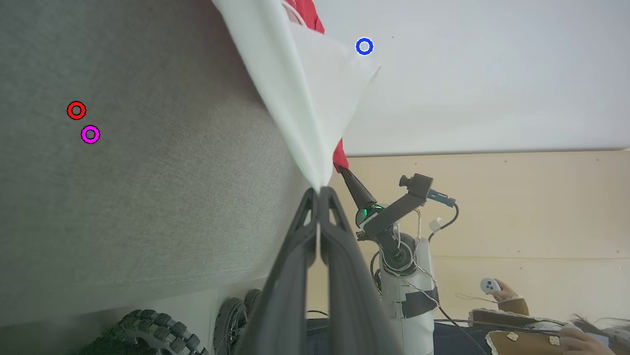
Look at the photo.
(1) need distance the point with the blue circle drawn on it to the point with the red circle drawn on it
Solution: 72.9 cm
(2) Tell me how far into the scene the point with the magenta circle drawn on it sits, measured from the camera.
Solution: 12.4 cm
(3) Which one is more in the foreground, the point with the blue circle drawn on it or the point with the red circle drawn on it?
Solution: the point with the red circle drawn on it
